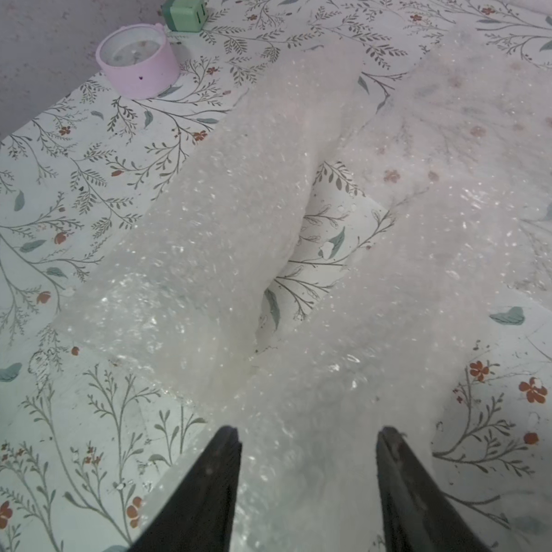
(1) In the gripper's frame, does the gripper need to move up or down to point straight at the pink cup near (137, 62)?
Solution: Go up.
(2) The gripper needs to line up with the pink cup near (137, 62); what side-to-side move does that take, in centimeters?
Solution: Roughly 20.7cm to the left.
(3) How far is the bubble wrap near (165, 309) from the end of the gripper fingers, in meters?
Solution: I'd put it at 0.103m.
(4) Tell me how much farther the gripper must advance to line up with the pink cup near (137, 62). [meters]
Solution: 0.370m from the fingertips.
